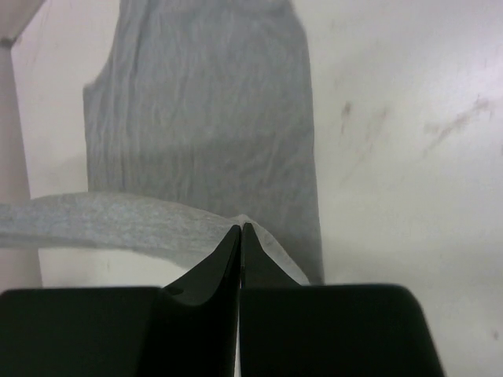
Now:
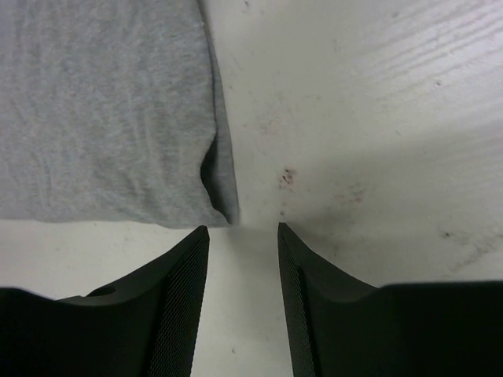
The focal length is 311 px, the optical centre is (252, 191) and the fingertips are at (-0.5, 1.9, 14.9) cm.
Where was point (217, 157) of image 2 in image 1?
[312, 109]
